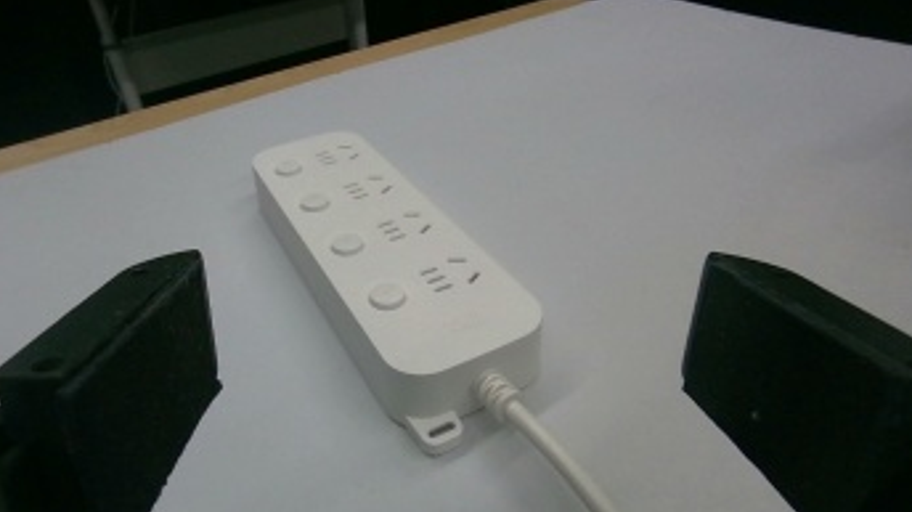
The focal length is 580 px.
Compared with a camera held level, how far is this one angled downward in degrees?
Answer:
Approx. 36 deg
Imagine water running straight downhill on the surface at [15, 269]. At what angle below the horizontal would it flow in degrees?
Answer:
Approx. 0 deg
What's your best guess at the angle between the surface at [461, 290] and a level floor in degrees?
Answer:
Approx. 0 deg
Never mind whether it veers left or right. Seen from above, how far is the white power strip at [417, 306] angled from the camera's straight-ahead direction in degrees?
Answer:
Approx. 31 deg
